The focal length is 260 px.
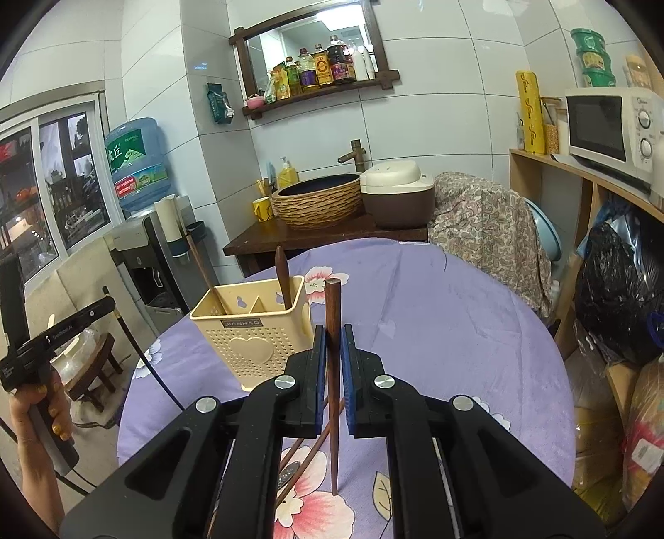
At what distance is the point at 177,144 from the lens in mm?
861

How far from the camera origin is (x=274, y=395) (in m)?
0.065

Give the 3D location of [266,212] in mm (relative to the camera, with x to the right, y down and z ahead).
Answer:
(-321, -273, 1196)

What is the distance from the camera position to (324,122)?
1.075 meters

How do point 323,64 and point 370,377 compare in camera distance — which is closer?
point 370,377

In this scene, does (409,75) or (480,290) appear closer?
(480,290)

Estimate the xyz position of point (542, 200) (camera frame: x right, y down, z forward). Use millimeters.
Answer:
(1047, -338, 921)

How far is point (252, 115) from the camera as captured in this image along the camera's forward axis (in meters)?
1.093

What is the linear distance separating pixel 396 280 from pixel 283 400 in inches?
18.80

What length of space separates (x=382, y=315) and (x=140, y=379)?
20.21 inches

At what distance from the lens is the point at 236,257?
108.5cm

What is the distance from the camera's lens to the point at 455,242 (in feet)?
2.390

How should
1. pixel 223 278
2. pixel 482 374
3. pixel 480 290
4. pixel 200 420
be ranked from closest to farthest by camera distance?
pixel 200 420, pixel 482 374, pixel 480 290, pixel 223 278

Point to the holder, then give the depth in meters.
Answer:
(249, 332), 0.276 meters

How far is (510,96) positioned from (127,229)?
5.840ft

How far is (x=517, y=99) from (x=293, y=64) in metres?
1.060

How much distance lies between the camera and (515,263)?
690 millimetres

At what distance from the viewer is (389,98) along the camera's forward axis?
3.113 feet

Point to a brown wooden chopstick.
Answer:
(333, 315)
